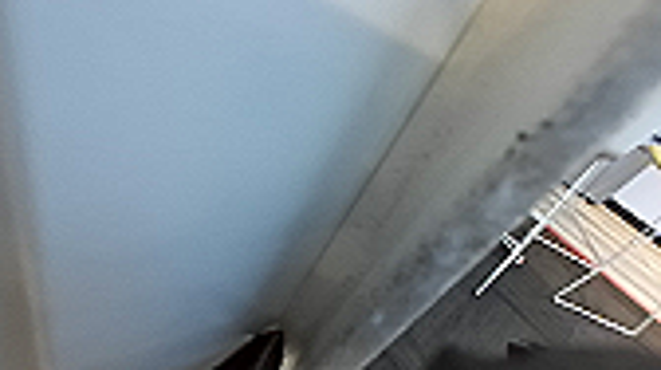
<question>Estimate the distance from the camera to point [501, 253]. Round it.</question>
<answer>1.9 m</answer>
<question>Estimate the camera's range to point [572, 281]. Round it.</question>
<answer>2.0 m</answer>
<question>Work out how much farther point [627, 194] lies from the camera than point [422, 340] does. Round it.</question>
<answer>1.7 m</answer>
